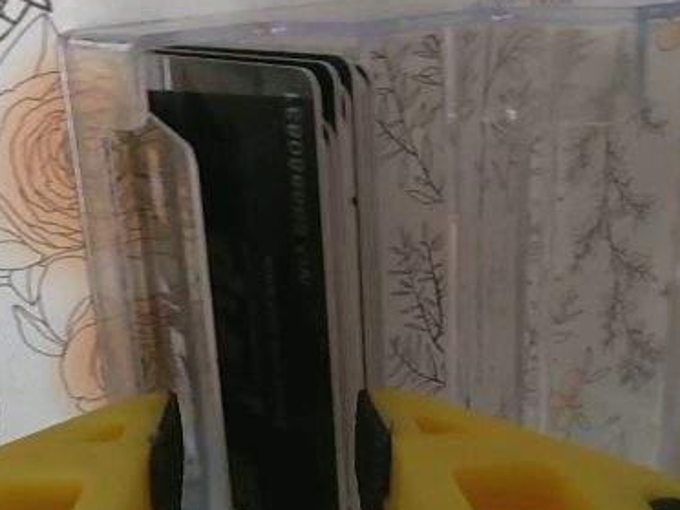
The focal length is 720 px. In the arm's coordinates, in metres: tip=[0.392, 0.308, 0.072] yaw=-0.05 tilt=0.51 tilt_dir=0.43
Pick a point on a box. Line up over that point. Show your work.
Box: at (496, 174)
Going straight down, the gripper lands at: (202, 348)
Offset right in the picture ≈ 0.092 m
Offset up in the picture ≈ 0.012 m
Picture right, in the arm's axes = (cos(yaw), sin(yaw)) = (cos(-0.05), sin(-0.05)) = (0.999, -0.050)
Picture up, in the arm's axes = (-sin(yaw), cos(yaw)) = (0.050, 0.999)
Move = offset right · picture right + offset up · picture up = 0.092 · (0.999, -0.050) + 0.012 · (0.050, 0.999) = (0.093, 0.007) m
Target = tip + move = (0.392, 0.308) + (0.093, 0.007) = (0.485, 0.315) m
Distance to move = √(0.093² + 0.007²) = 0.093 m
Lined up before the move (within 0.02 m)? 0.093 ≥ 0.02, so no
